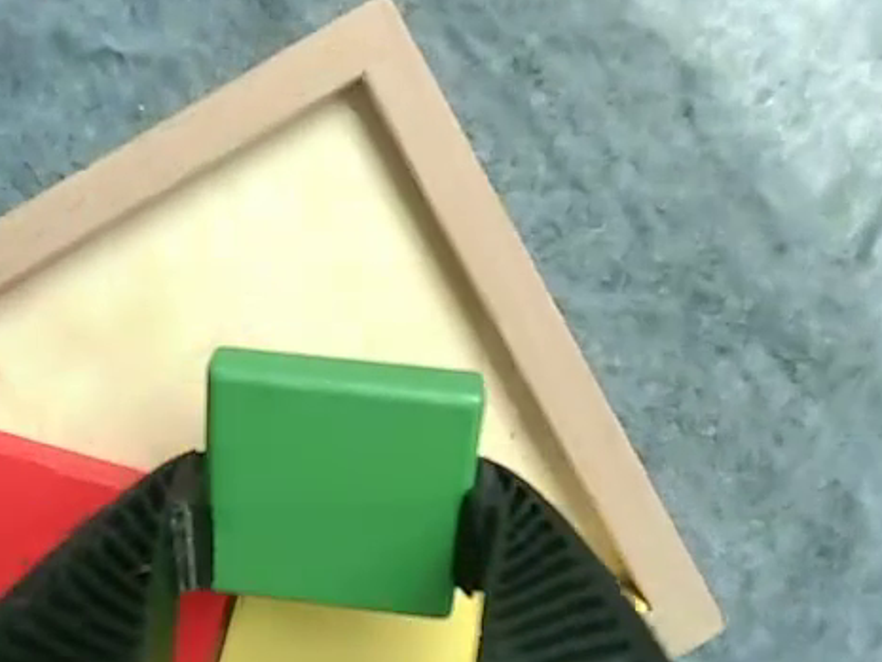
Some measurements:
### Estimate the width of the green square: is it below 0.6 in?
no

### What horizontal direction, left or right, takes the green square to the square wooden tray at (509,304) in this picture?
right

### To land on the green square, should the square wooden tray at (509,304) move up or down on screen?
down

